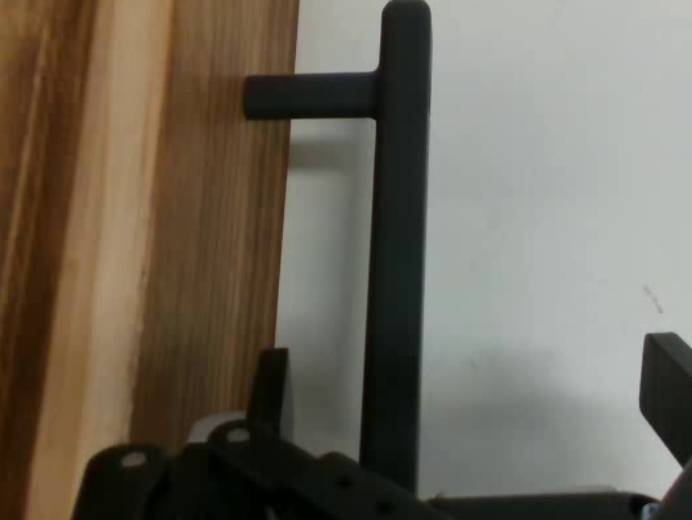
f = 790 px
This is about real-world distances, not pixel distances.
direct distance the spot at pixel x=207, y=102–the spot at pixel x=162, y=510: 111 millimetres
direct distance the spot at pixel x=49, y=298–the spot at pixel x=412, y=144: 110 millimetres
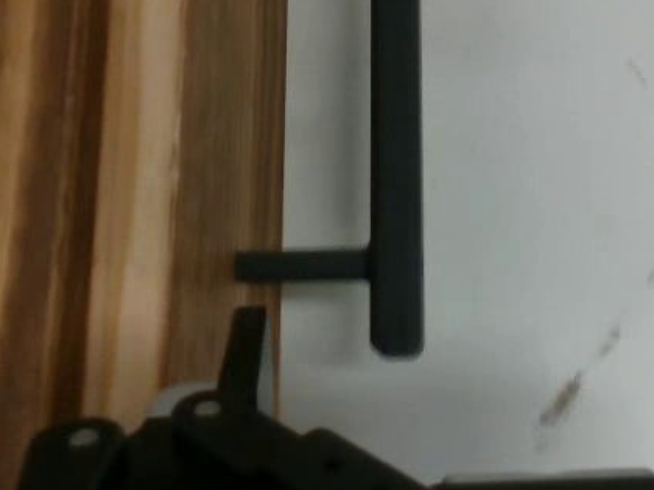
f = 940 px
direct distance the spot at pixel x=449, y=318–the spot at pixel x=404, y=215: 58 millimetres
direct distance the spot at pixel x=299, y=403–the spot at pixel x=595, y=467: 96 millimetres
